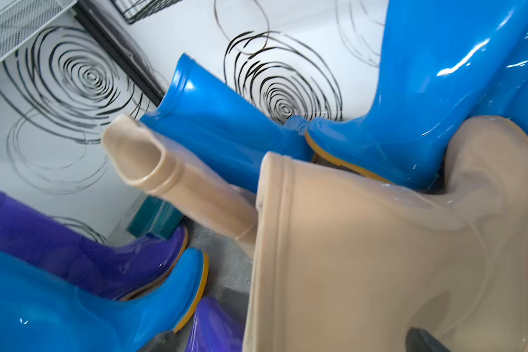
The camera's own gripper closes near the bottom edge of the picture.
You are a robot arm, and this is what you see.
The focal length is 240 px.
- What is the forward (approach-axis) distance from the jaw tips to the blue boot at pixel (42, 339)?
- 10.8cm more.
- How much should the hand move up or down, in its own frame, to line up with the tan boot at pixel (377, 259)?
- Move 2.2cm down.
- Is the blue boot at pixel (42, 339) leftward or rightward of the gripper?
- Left.
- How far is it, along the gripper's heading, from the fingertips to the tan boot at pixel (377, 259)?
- 7.5cm along the approach axis.
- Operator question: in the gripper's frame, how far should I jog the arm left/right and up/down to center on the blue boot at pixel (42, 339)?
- Shift 27.1cm to the left and 15.1cm down.
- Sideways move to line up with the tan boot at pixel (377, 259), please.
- Maybe 5.9cm to the right.
